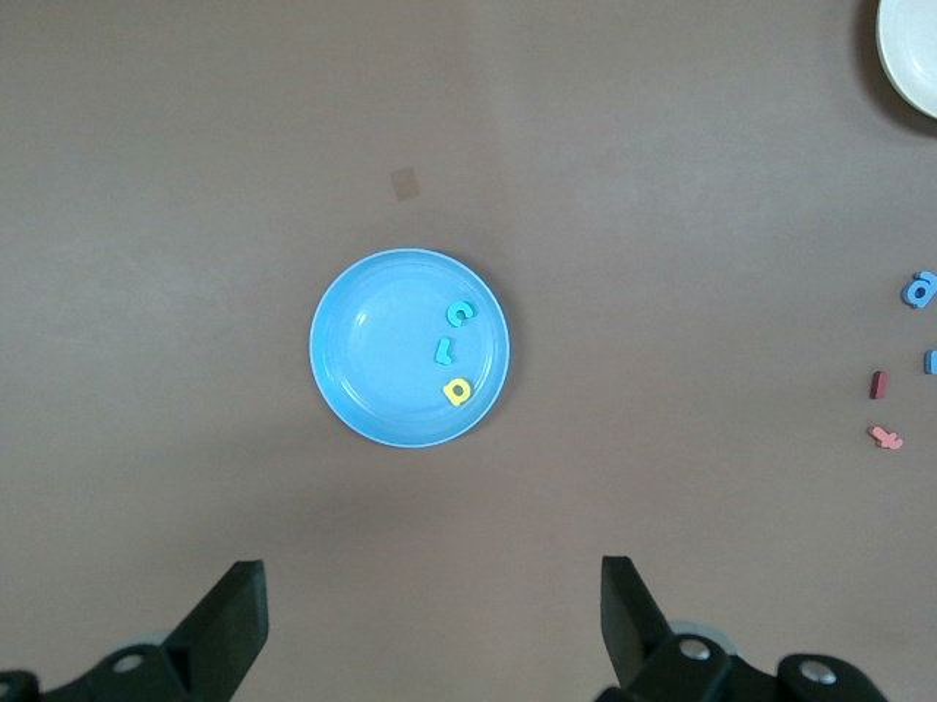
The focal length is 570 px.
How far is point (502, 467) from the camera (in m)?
0.593
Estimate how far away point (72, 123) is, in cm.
56.2
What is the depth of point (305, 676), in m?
0.631
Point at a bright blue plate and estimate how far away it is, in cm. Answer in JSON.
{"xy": [382, 372], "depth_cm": 57.8}
